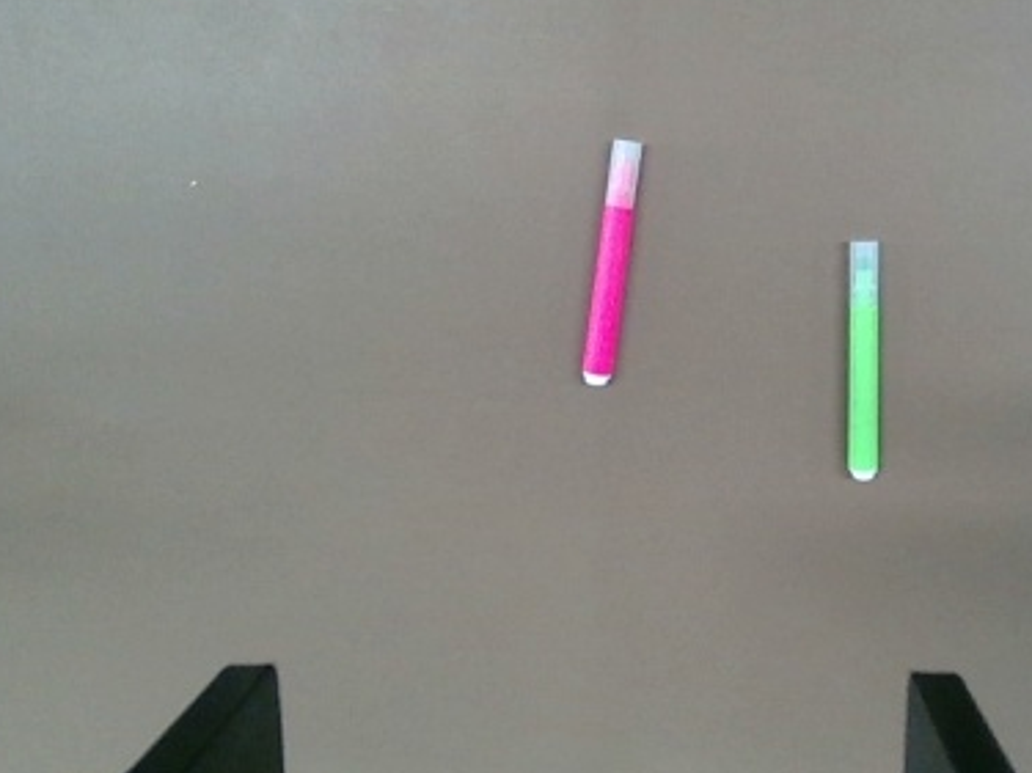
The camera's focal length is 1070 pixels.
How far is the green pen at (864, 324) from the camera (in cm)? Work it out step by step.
True size ≈ 13.2 cm
Edge pixels: (864, 240), (864, 480)
Apparent size = 480 - 240 = 240 px
Depth = focal length · true size / apparent size = 1070 · 13.2 / 240 = 58.9 cm
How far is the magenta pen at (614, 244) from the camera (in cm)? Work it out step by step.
True size ≈ 13.3 cm
Edge pixels: (597, 384), (627, 141)
Apparent size = √((627 - 597)² + (384 - 141)²) = 245 px
Depth = focal length · true size / apparent size = 1070 · 13.3 / 245 = 58.1 cm
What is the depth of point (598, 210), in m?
0.58
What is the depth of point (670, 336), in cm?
58.6
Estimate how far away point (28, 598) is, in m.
0.60
